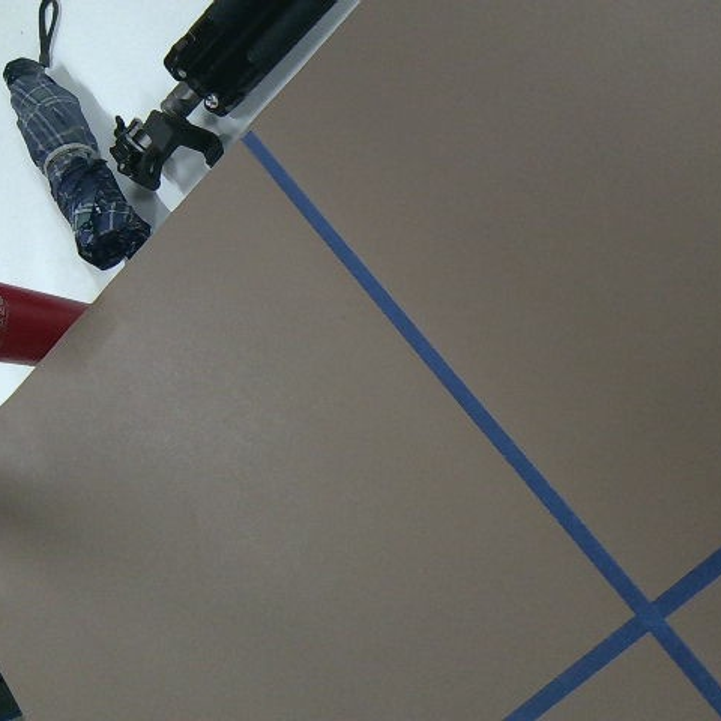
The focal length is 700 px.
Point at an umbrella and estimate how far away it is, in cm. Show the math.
Pixel: (110, 232)
Edges: (40, 169), (95, 141)
Size in the image = sqrt((95 - 40)^2 + (169 - 141)^2) = 62 px
Real size: about 5.4 cm
Depth = focal length * real size / size in the image = 700 * 5.4 / 62 = 61.0 cm
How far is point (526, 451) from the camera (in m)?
0.396
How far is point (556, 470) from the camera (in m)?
0.389
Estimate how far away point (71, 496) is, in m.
0.511
